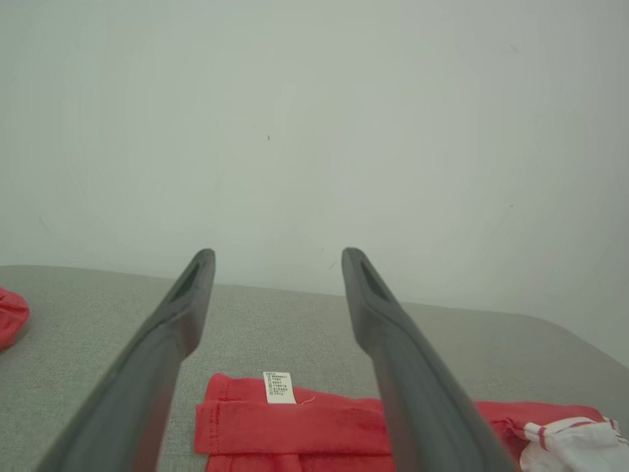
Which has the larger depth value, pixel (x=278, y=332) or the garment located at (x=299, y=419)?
Pixel (x=278, y=332)
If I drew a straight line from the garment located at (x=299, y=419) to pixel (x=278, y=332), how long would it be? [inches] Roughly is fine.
6in
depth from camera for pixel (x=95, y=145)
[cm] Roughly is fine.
52cm
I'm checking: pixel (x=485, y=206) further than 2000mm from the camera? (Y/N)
N
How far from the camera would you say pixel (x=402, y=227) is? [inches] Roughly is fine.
28in
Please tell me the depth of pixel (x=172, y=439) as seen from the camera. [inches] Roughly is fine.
9in
